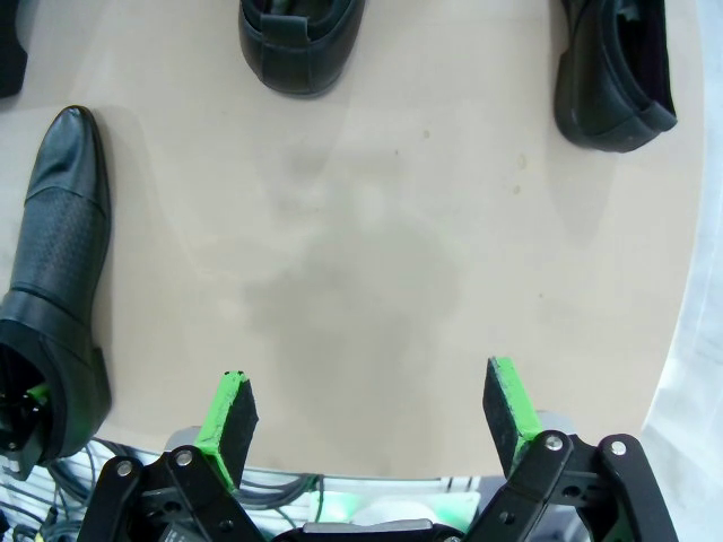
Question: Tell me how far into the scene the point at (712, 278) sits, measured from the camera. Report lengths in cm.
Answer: I'd say 104.8 cm.

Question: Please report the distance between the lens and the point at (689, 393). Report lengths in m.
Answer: Depth: 1.070 m.

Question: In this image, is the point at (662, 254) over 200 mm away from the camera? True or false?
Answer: True.

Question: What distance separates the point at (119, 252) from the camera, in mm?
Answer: That's 282 mm.

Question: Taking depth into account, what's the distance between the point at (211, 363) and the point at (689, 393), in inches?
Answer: It's about 60.1 in.

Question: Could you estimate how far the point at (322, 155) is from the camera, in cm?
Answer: The camera is 27.9 cm from the point at (322, 155).

